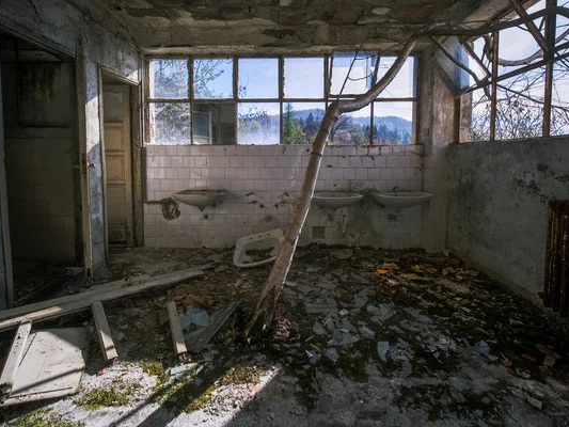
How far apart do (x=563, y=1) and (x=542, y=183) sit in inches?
56.5

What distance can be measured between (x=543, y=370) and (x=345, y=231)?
2875 millimetres

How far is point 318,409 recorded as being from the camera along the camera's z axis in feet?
6.17

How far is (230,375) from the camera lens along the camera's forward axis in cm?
214

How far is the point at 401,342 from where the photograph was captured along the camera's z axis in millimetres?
2550

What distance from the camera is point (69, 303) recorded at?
284cm

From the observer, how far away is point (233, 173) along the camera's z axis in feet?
15.8

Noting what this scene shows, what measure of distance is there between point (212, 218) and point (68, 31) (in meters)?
2.62

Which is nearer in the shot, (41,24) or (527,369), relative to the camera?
(527,369)

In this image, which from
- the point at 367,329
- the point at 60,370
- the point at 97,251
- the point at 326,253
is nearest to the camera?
the point at 60,370

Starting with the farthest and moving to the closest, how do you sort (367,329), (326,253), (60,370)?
1. (326,253)
2. (367,329)
3. (60,370)

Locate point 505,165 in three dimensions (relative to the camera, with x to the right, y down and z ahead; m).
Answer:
(2.09, -0.45, 3.37)

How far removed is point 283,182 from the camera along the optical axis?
15.8ft

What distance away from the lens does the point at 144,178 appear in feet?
15.9

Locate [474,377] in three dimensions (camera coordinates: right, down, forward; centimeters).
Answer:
(115, 99, 214)

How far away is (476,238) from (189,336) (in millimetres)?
3191

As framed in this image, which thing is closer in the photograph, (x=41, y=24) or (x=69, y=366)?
(x=69, y=366)

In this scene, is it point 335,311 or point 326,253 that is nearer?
point 335,311

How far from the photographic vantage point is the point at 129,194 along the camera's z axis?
4831mm

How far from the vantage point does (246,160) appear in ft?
15.8

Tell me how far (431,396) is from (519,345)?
37.5 inches

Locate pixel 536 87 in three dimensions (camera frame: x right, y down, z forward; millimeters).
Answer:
(2180, -1096, 3076)

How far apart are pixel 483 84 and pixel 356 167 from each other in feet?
5.54
